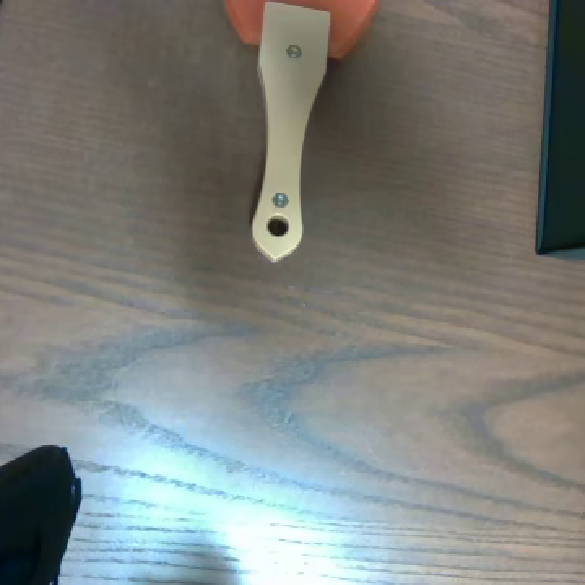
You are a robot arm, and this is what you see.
How far ahead of the fingertips is the wooden handle, measured along the gripper's pointing direction?
22 cm
Which way should the end effector shift to line up with the wooden handle, left or right?
Left
The wooden handle: does the gripper go up or down in its camera picture to point straight at it?
Up
